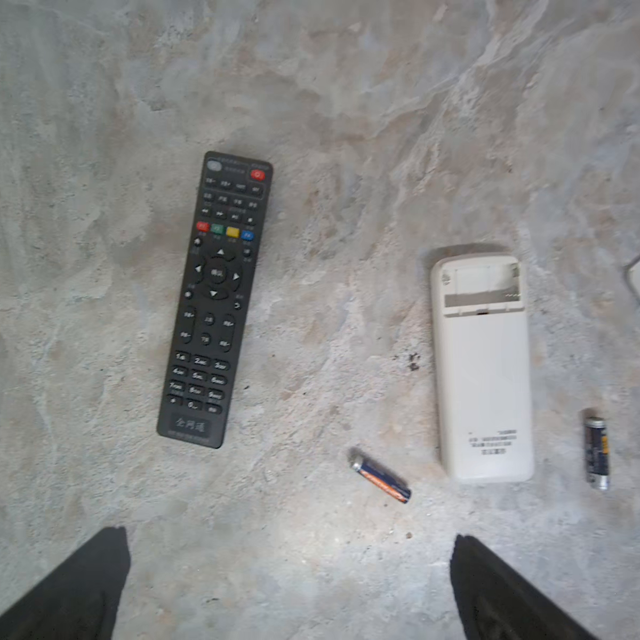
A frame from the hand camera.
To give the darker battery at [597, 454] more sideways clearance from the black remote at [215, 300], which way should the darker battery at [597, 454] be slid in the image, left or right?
right

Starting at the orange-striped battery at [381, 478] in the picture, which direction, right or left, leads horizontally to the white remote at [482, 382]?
right

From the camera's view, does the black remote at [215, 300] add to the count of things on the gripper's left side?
yes

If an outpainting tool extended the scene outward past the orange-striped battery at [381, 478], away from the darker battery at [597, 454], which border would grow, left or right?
left

